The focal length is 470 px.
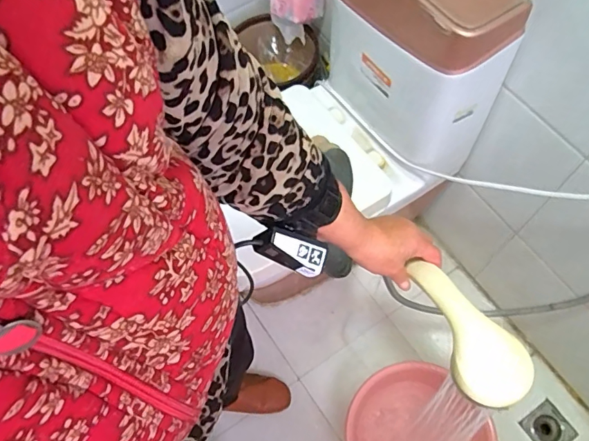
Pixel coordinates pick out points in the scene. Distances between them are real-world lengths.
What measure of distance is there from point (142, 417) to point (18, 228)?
5.80 inches

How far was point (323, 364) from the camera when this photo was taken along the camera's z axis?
1245 mm

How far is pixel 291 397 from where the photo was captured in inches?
47.72

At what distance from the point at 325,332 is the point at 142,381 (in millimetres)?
1103

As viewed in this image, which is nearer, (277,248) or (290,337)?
(277,248)

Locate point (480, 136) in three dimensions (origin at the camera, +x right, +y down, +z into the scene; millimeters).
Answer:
(392, -174, 1004)

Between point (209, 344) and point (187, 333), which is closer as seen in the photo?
point (187, 333)

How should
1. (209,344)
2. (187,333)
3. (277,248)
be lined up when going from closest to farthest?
(187,333)
(209,344)
(277,248)

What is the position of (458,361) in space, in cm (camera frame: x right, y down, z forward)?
(17.2, 15.0, 48.2)

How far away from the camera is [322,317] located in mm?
1305

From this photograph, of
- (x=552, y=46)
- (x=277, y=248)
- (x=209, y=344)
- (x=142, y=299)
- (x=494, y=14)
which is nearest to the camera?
(x=142, y=299)

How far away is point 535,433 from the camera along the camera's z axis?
117.2 centimetres

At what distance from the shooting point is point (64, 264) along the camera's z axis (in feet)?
0.455

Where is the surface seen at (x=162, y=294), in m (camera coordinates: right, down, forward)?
(-0.060, 0.034, 0.211)

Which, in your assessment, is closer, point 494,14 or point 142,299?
point 142,299

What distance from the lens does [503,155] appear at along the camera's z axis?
96.5 centimetres

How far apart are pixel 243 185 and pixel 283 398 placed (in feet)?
3.077

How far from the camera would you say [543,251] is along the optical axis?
102.7cm

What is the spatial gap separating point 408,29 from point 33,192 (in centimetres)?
78.6

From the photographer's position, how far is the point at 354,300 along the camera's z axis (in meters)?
1.317

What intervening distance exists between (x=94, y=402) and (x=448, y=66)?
742mm

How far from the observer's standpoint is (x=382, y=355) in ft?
4.077

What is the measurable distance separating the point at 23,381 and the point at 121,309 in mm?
44
